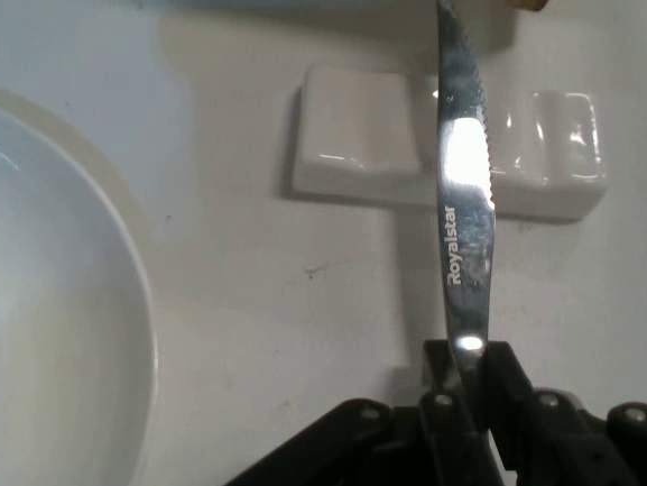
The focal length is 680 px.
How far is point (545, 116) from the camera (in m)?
0.23
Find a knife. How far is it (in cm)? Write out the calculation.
Location: (464, 204)
Edges: (438, 211), (493, 211)
Span in pixels = 493 − 438 = 55 px
Real span ≈ 1.5 cm
Distance from the camera = focal length × real span / span in pixels = 680 × 1.5 / 55 = 18.5 cm
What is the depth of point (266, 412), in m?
0.21
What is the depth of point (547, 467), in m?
0.12
